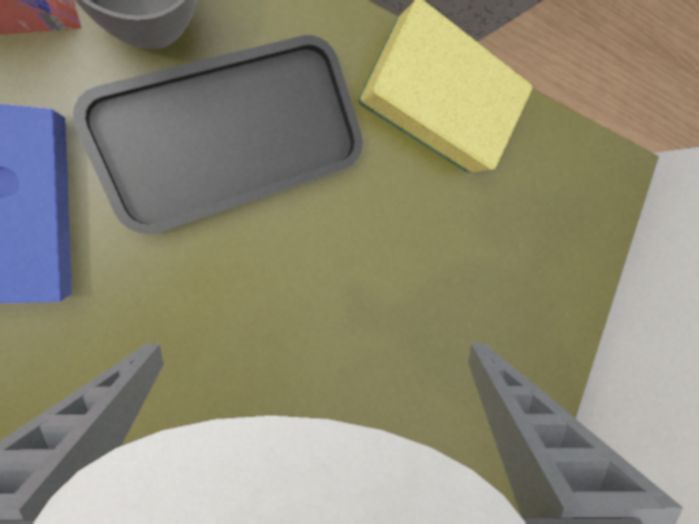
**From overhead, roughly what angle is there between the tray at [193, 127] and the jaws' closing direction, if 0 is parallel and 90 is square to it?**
19°

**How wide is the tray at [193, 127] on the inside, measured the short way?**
7.8 cm

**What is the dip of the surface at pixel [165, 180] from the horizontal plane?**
0°

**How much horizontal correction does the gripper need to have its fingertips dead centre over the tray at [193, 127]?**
9.2 cm

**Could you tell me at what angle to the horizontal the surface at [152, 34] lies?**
85°

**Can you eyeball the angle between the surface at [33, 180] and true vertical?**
90°

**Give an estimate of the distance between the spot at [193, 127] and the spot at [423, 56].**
16.0 cm

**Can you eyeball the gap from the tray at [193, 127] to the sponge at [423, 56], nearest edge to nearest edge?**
1.1 cm

